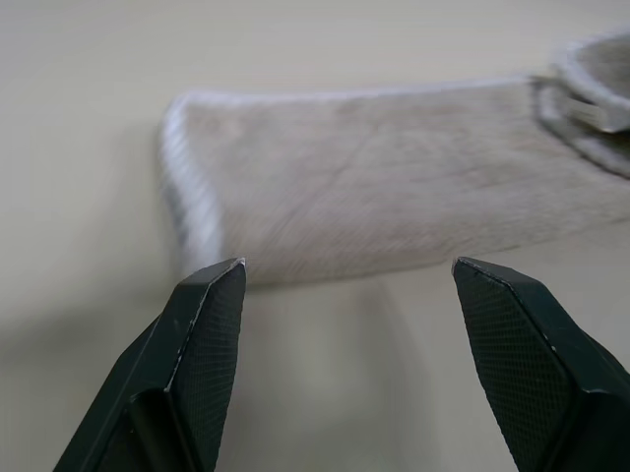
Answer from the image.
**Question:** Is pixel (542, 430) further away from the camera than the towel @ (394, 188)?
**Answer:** no

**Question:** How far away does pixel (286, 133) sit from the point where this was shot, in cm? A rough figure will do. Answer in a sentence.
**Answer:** Relative to the camera, pixel (286, 133) sits at a depth of 19 centimetres.

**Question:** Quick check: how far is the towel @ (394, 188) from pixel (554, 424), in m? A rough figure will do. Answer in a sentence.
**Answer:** As the crow flies, the towel @ (394, 188) to pixel (554, 424) is 0.12 metres.

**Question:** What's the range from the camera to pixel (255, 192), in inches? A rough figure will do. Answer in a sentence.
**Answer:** In camera coordinates, pixel (255, 192) has a depth of 6 inches.

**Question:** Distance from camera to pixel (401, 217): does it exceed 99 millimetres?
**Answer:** yes

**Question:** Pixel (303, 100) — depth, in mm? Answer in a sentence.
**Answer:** Pixel (303, 100) lies at roughly 211 millimetres from the camera.

